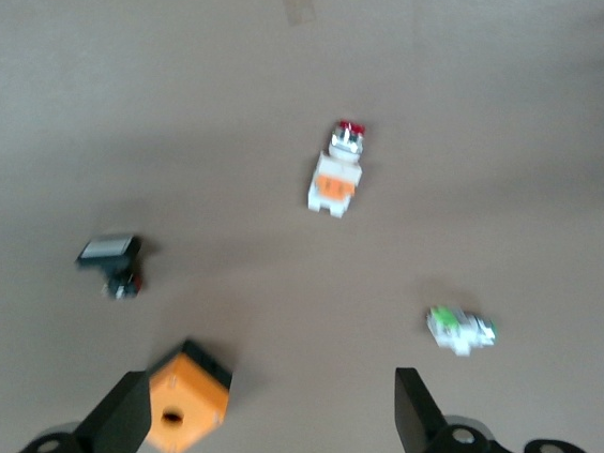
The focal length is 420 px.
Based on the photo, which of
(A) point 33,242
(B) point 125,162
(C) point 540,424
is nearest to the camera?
(B) point 125,162

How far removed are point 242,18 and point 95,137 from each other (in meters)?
0.168

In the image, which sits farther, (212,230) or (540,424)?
(540,424)

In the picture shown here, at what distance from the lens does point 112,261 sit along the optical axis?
0.379 m

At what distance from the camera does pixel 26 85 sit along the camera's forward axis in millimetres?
355

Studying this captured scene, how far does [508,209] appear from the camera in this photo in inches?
15.72

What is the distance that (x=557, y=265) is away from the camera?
42.1 centimetres

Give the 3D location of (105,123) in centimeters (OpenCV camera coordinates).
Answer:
(-17.6, -9.2, 36.8)

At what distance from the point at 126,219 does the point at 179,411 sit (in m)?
0.194

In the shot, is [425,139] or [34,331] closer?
[425,139]

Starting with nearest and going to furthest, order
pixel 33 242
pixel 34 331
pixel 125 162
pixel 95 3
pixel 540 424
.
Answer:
1. pixel 95 3
2. pixel 125 162
3. pixel 33 242
4. pixel 34 331
5. pixel 540 424

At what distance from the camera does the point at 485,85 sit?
14.13 inches

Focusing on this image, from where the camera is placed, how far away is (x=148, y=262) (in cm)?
41.7

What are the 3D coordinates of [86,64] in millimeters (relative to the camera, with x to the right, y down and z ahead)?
(-185, -138, 350)

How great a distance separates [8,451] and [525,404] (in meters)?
0.622

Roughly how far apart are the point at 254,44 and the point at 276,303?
25.0 centimetres

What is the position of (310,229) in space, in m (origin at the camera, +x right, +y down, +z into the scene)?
(0.008, 0.003, 0.406)

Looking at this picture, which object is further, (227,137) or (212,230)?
(212,230)

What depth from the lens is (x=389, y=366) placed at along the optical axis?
464 mm

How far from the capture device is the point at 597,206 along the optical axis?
0.399 meters

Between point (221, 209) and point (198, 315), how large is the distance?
4.82 inches

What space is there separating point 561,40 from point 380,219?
0.215 metres

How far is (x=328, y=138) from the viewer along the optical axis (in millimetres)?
374
